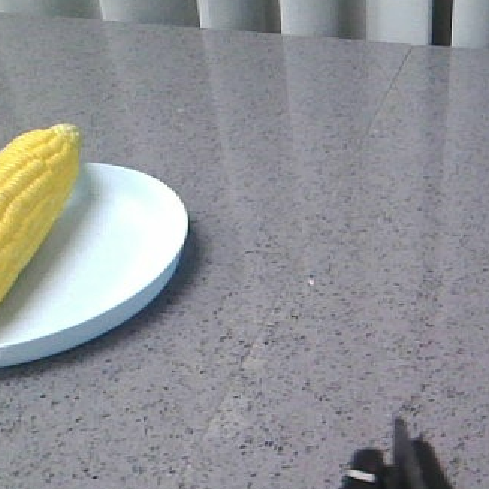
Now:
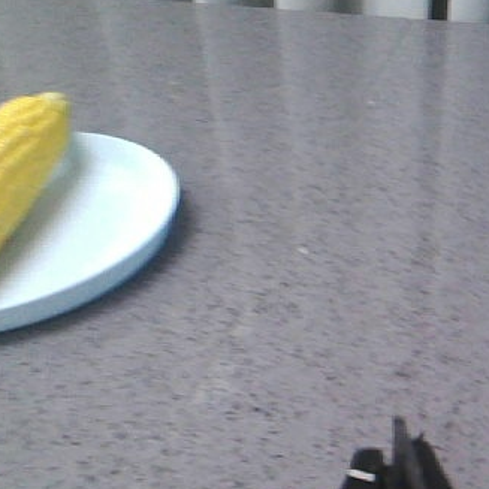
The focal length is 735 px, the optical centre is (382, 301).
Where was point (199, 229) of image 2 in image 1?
[210, 260]
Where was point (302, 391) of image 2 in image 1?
[313, 425]
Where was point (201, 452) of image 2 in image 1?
[215, 487]
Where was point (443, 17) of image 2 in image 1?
[445, 42]
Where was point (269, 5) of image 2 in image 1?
[275, 30]
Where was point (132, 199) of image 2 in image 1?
[144, 230]
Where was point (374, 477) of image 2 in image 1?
on the gripper
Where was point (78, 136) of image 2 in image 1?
[89, 167]
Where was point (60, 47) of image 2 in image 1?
[70, 72]
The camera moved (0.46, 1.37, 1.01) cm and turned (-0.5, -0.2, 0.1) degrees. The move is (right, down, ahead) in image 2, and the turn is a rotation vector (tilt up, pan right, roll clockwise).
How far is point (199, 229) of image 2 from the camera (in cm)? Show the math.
In image 1: (210, 260)
Lens distortion: small
Without the rotation = (210, 260) rotated by (0.5, 0.2, -0.1) degrees = (213, 254)
Disparity in y = 254 − 229 = 25 px
Pixels from centre = 254 − 301 = -47 px
Depth = (focal length × move down − pixels from centre × move ahead) / disparity = (735 × 1.37 − (-47) × 1.01) / 25 = (1006.95 − (-47.47)) / 25 = 1054.42 / 25 = 42.2 cm
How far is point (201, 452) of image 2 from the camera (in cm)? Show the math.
In image 1: (215, 487)
Lens distortion: small
Without the rotation = (215, 487) rotated by (0.5, 0.2, -0.1) degrees = (218, 480)
Disparity in y = 480 − 452 = 28 px
Pixels from centre = 480 − 301 = 179 px
Depth = (focal length × move down − pixels from centre × move ahead) / disparity = (735 × 1.37 − 179 × 1.01) / 28 = (1006.95 − 180.79) / 28 = 826.16 / 28 = 29.5 cm
